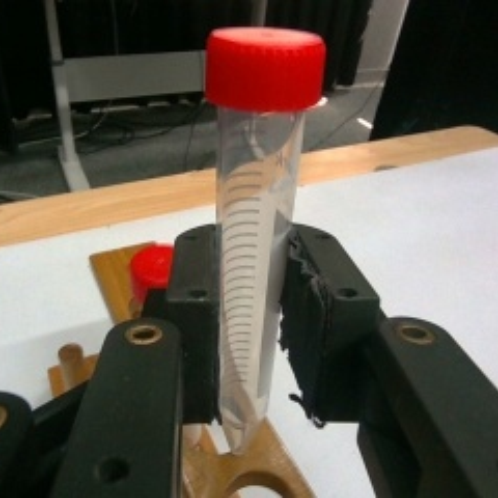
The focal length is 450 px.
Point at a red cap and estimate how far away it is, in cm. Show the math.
Position in the image: (266, 61)
Opposite edges: (206, 69), (322, 69)
Span in the image = 322 - 206 = 116 px
Physical span ≈ 1.8 cm
Depth = focal length · physical span / span in the image = 450 · 1.8 / 116 = 7.0 cm
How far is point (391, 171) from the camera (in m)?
0.498
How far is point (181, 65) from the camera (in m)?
1.736
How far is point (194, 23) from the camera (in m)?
1.977
